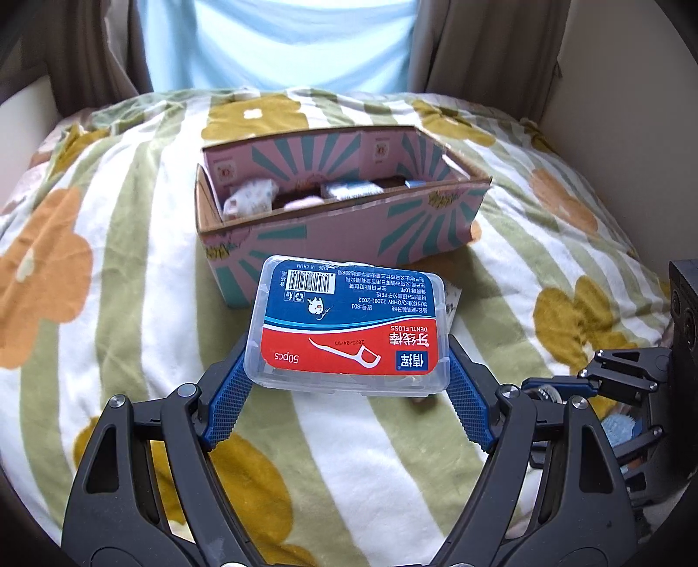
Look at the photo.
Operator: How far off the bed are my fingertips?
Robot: 11.3 cm.
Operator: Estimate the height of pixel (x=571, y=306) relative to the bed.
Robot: 1.9 cm.
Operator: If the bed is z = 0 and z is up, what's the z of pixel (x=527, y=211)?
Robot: 0.0 cm.
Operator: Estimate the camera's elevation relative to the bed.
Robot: 23.9 cm.
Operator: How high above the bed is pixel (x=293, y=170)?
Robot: 2.1 cm.
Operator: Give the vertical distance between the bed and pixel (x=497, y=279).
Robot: 0.0 cm.
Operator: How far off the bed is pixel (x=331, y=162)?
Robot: 2.7 cm.
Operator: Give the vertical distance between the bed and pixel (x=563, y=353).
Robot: 1.7 cm.
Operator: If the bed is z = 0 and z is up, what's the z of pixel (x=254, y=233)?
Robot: 8.6 cm.
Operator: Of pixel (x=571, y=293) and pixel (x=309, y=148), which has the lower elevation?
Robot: Pixel (x=571, y=293).
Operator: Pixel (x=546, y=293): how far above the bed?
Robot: 1.8 cm.
